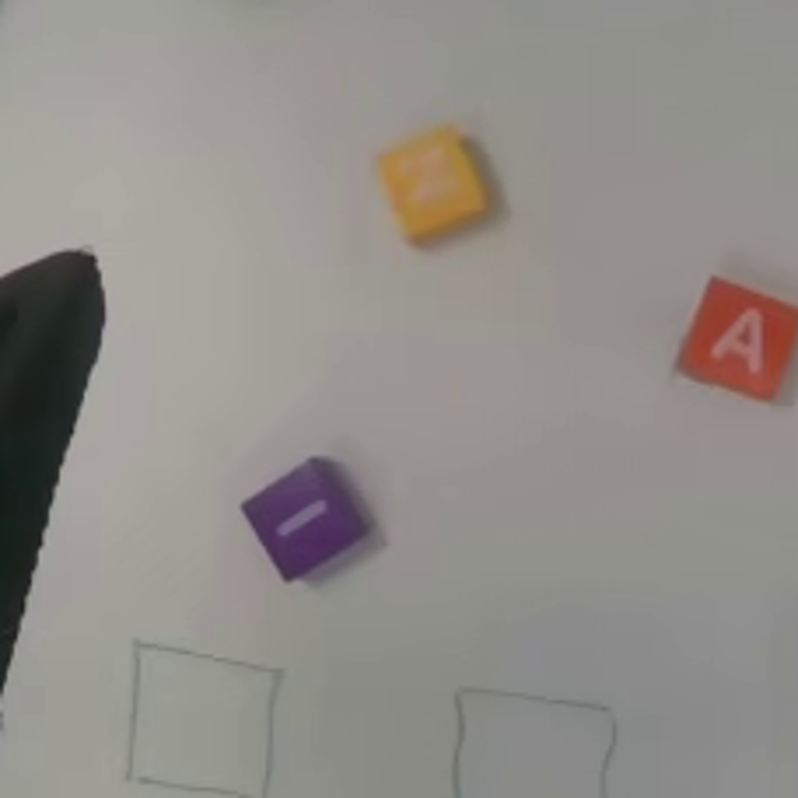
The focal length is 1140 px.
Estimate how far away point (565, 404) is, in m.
0.368
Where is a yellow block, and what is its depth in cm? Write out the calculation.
Location: (432, 180)
Edges: (413, 138), (452, 228)
Size in the image = √((452 - 413)² + (228 - 138)²) = 98 px
Actual size ≈ 3.2 cm
Depth = focal length · actual size / size in the image = 1140 · 3.2 / 98 = 37.2 cm
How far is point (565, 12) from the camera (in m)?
0.382
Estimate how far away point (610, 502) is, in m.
0.363
